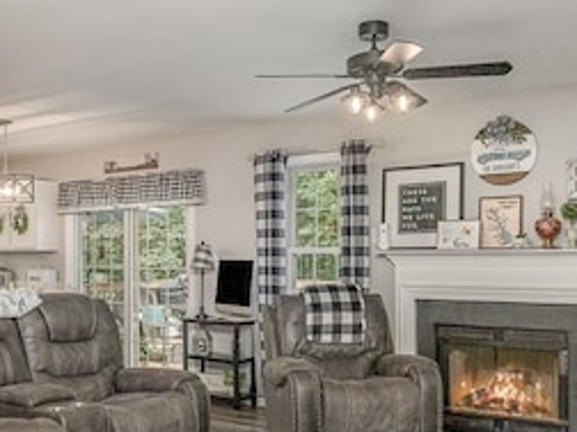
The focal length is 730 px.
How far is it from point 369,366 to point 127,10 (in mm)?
2911

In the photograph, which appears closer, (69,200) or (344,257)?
(344,257)

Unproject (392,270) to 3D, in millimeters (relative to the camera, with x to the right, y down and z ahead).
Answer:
(793, 436, 5721)

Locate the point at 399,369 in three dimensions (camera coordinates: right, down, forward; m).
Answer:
(0.72, 1.02, 4.84)

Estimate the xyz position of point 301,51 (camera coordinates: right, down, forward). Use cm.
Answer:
(6, -91, 418)

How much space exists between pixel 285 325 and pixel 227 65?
5.93 ft

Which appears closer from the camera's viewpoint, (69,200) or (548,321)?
(548,321)

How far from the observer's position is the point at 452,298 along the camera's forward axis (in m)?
5.38

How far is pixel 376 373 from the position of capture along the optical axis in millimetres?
5056

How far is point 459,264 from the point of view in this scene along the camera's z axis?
5326 millimetres

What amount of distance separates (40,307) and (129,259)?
121 inches

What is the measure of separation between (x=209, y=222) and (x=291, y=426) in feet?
8.83

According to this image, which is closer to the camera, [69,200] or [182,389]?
[182,389]

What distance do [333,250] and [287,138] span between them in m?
1.03

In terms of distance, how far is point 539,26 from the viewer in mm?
3816

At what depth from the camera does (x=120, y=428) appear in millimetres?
3568

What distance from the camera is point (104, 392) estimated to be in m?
4.14

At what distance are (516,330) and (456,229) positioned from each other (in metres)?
0.82

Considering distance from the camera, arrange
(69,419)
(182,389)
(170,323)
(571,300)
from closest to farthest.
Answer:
(69,419), (182,389), (571,300), (170,323)

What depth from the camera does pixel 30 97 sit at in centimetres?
519

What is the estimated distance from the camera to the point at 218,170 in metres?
6.66

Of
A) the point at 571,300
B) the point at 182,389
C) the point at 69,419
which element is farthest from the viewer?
the point at 571,300

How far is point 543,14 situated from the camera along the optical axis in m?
3.65
